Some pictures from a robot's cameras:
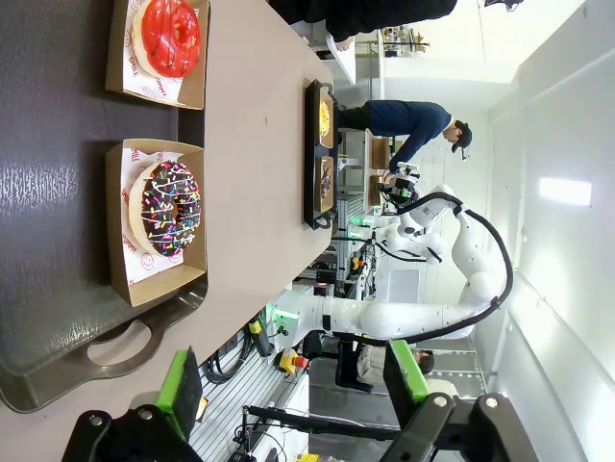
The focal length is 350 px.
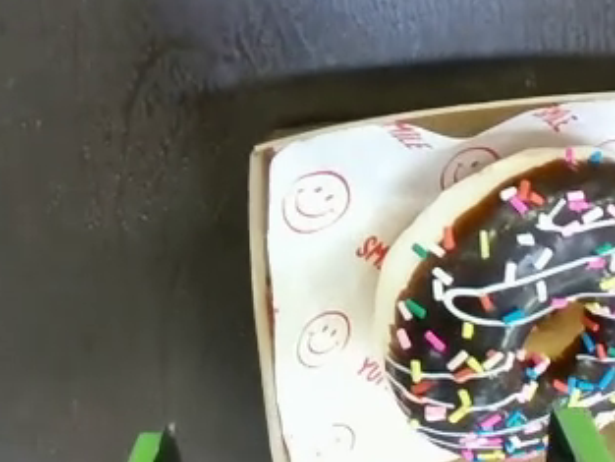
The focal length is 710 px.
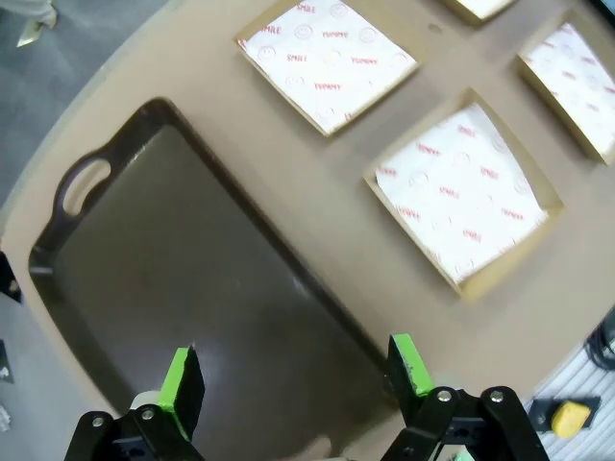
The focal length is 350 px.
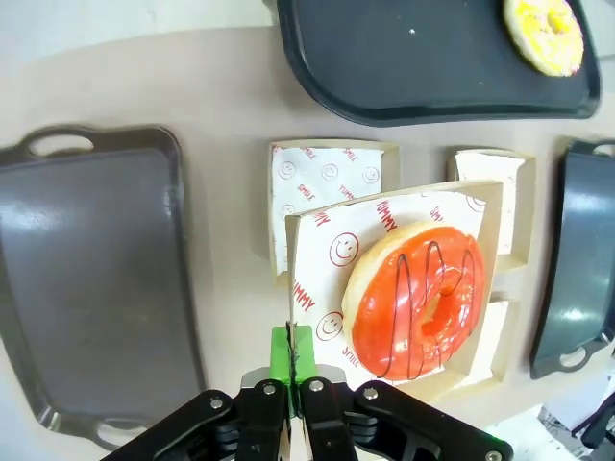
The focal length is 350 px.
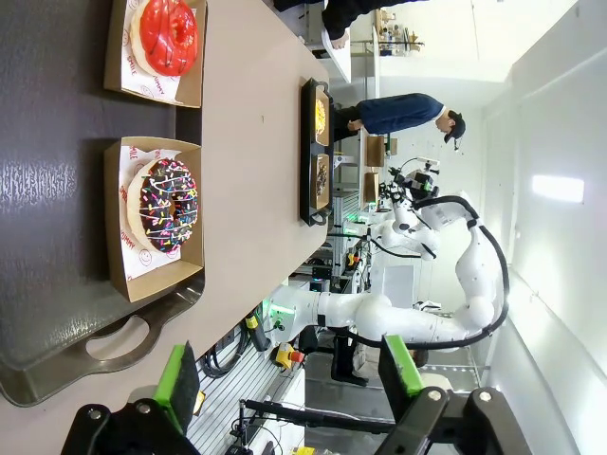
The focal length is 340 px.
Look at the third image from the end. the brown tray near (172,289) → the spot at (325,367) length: 0.17 m.
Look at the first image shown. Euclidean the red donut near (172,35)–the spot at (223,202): 0.26 m.
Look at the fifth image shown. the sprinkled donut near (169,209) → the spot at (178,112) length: 0.13 m.
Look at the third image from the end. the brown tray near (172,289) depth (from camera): 0.33 m.
